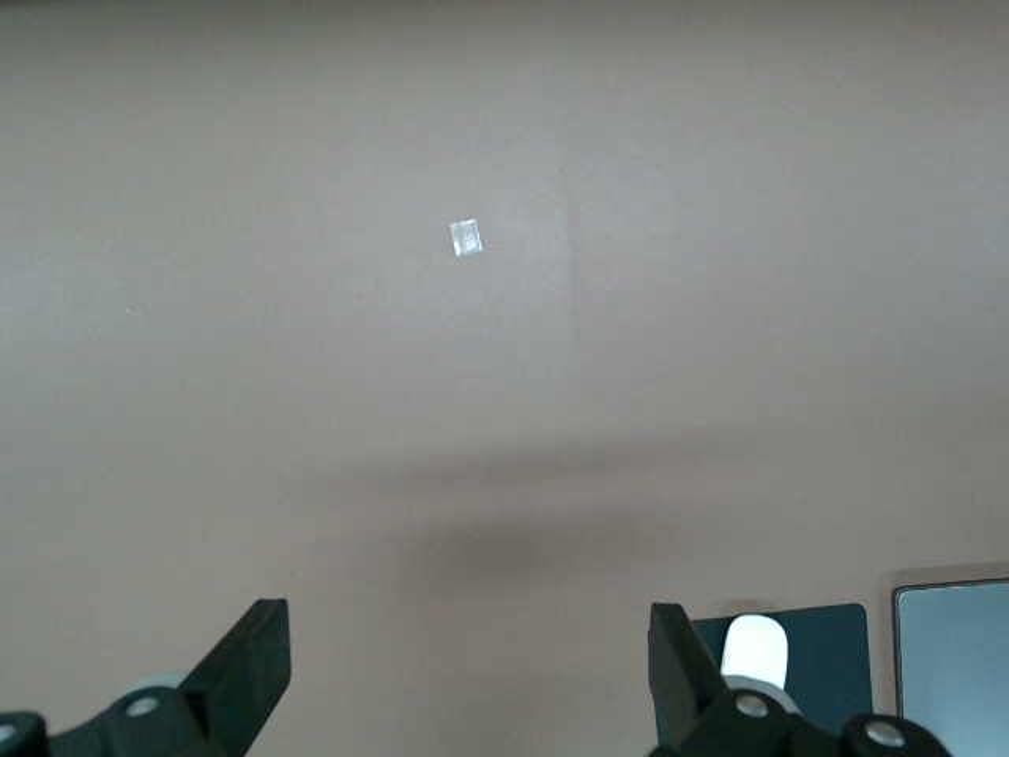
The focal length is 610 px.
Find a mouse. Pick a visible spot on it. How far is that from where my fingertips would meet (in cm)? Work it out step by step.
Where the fingertips would meet: at (471, 616), depth ≈ 16.4 cm
Mouse: at (754, 644), depth ≈ 55.8 cm
Forward = object depth - fingertip depth = 55.8 - 16.4 = 39.4 cm
Right of the fingertips ≈ 23.6 cm
Down from the fingertips ≈ 17.6 cm
Straight-line distance = √(forward² + right² + down²) = √(39.4² + 23.6² + 17.6²) = 49.2 cm
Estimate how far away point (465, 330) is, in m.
0.557
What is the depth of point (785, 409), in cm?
55.4
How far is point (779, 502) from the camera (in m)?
0.562
